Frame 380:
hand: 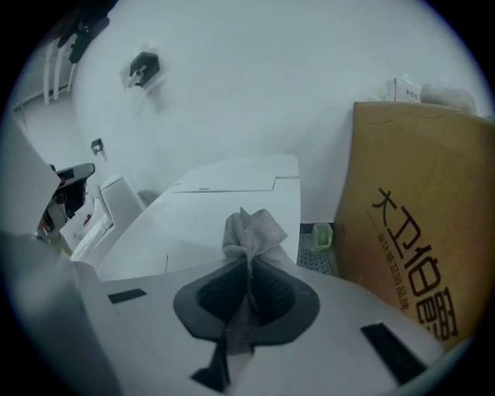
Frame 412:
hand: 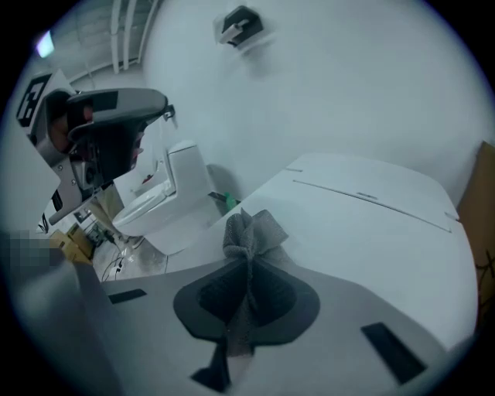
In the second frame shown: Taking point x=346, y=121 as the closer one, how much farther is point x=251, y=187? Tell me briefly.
Roughly 55.1 cm.

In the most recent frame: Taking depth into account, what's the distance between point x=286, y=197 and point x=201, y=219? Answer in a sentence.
I get 79.2 cm.

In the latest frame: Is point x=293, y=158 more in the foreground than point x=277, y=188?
no

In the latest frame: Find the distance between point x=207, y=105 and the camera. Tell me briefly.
Depth: 65.9 cm.

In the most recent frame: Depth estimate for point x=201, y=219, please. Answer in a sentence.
It's roughly 84.7 cm from the lens.

